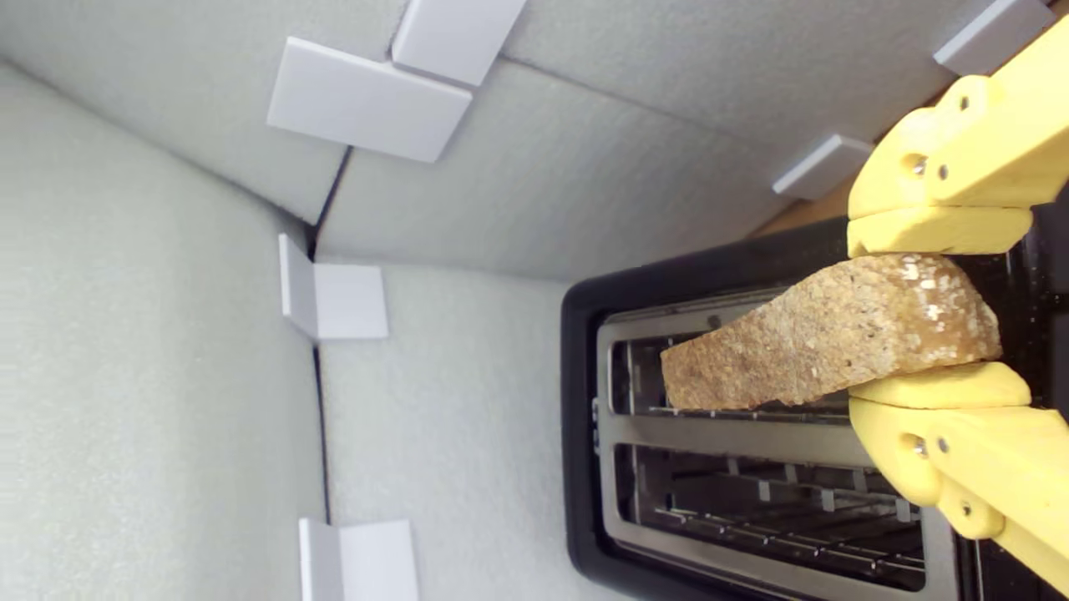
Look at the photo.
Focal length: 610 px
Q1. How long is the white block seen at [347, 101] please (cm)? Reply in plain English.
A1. Around 12.0 centimeters long.

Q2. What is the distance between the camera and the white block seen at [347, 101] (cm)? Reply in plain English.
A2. Estimated at 40.5 centimeters.

